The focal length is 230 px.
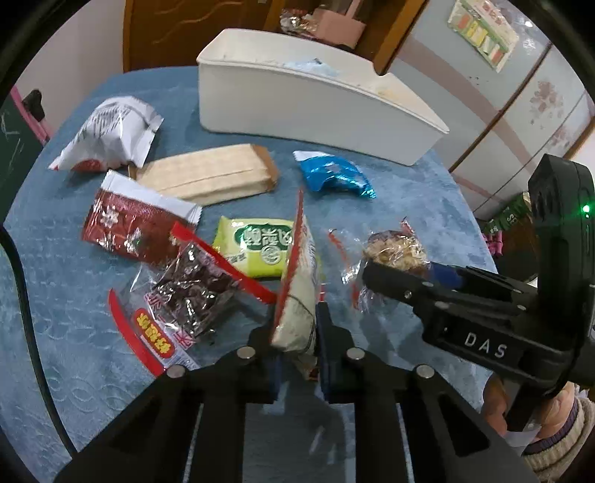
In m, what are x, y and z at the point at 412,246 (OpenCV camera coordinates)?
(0.088, -0.004, 0.157)

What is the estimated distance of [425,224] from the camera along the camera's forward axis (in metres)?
0.237

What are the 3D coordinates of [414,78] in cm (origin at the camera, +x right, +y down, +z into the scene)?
(46.3, -68.1, 60.8)

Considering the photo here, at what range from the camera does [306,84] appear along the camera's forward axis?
0.549ft

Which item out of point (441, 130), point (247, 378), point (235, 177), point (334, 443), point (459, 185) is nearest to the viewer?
point (247, 378)

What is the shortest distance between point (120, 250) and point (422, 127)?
0.321 metres

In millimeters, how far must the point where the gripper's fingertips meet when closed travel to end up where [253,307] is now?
28

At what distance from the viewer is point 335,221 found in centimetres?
19.4

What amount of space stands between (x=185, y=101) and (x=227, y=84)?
0.116 metres

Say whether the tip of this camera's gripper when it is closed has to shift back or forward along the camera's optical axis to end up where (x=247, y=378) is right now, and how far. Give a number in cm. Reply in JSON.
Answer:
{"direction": "back", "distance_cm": 6.3}

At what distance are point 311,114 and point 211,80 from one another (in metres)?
0.106

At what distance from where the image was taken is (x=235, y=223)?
0.145 metres

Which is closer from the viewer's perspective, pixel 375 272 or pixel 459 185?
pixel 375 272

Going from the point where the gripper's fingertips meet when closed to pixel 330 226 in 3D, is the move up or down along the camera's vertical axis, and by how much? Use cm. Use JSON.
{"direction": "up", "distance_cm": 5.6}

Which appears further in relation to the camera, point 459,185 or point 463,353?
point 459,185

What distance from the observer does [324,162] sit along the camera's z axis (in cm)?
19.3

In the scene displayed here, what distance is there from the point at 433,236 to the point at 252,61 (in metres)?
0.259

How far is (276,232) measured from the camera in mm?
151

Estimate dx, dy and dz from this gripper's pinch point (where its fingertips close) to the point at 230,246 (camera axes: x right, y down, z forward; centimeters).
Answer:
(-4.0, -3.9, 0.8)

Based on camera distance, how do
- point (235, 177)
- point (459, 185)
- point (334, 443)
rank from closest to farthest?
point (334, 443) → point (235, 177) → point (459, 185)

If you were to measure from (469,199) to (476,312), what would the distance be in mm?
1900

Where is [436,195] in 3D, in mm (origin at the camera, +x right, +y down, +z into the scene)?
(205, -82, 280)

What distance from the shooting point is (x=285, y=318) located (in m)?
0.080

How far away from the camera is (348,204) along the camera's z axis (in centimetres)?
20.9

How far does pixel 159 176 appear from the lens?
15.0cm

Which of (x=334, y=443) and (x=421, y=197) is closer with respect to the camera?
(x=334, y=443)

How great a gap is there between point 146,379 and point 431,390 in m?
0.142
